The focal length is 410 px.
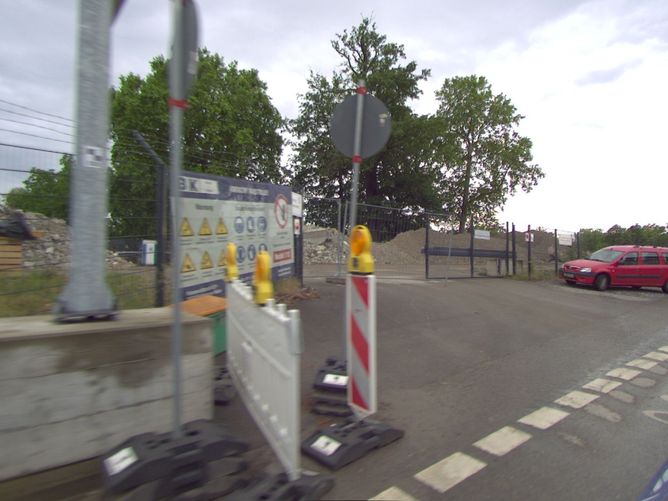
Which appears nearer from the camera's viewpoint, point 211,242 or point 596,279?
point 211,242

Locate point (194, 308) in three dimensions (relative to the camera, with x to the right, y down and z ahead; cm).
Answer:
(-151, 60, 459)

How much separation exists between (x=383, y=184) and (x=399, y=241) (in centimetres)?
741

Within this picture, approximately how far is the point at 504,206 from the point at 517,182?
5.69 meters

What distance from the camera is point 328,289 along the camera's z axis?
916 centimetres

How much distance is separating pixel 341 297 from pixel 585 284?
11.6 m

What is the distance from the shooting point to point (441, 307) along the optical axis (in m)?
8.71

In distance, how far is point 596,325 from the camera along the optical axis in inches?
314

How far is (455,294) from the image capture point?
33.3ft

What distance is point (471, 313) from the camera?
835 cm

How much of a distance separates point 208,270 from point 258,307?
4.20 feet

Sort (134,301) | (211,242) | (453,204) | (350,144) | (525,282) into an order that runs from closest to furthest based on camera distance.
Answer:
(350,144) → (134,301) → (211,242) → (525,282) → (453,204)

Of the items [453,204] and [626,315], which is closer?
[626,315]

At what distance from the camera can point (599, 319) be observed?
340 inches

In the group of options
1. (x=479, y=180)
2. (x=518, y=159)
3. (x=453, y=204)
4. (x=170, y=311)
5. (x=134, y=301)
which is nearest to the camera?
(x=170, y=311)

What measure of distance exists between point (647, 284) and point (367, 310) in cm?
1252

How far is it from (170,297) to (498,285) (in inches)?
394

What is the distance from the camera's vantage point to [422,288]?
10587 mm

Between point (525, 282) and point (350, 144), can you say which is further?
point (525, 282)

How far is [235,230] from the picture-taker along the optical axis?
6.58 meters

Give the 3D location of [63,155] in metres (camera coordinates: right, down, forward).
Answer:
(-38.37, -12.96, 60.96)

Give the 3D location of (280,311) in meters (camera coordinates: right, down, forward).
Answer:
(-0.90, 0.99, 7.11)

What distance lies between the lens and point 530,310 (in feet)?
30.0
